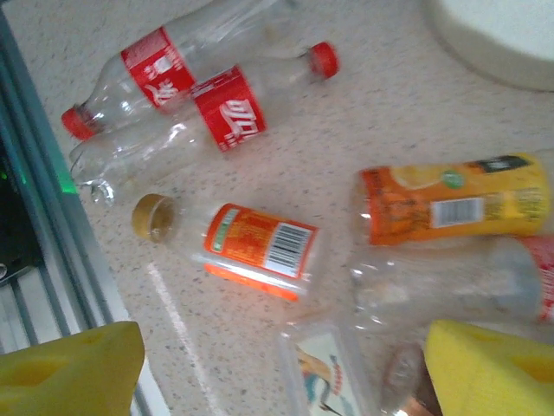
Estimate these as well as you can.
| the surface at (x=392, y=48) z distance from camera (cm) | 32.8 |
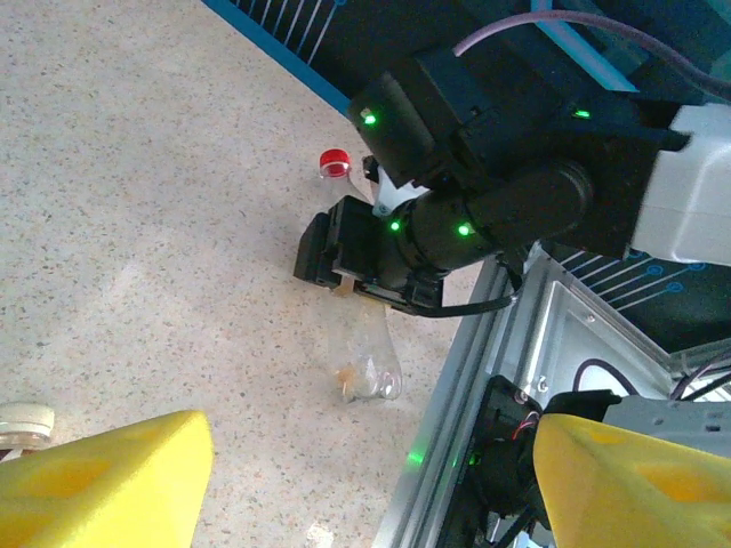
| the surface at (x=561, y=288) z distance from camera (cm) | 59.0 |
